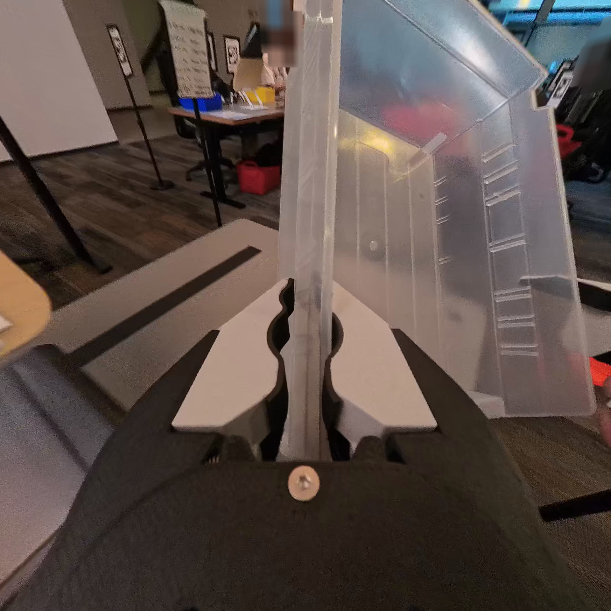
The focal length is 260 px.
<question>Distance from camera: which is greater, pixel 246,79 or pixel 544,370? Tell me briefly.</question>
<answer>Of pixel 246,79 and pixel 544,370, the one farther from the camera is pixel 246,79.</answer>
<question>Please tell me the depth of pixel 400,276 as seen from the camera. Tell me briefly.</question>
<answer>Relative to the camera, pixel 400,276 sits at a depth of 232 millimeters.</answer>
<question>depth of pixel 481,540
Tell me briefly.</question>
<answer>From the lens, pixel 481,540 is about 42 millimeters away.</answer>
